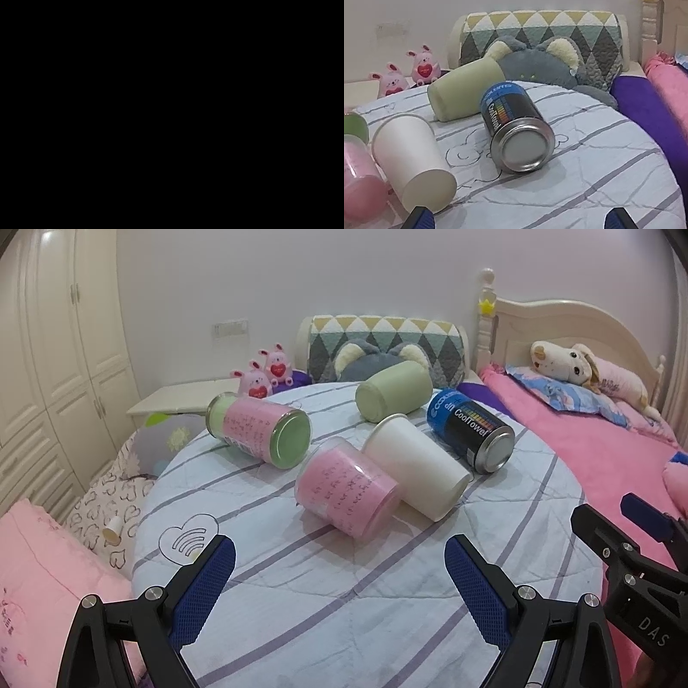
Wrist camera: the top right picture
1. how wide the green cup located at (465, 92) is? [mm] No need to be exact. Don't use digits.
Seventy-three millimetres
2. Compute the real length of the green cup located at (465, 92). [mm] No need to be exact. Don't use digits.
One hundred fifteen millimetres
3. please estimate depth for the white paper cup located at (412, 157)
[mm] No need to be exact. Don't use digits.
Two hundred twenty-four millimetres
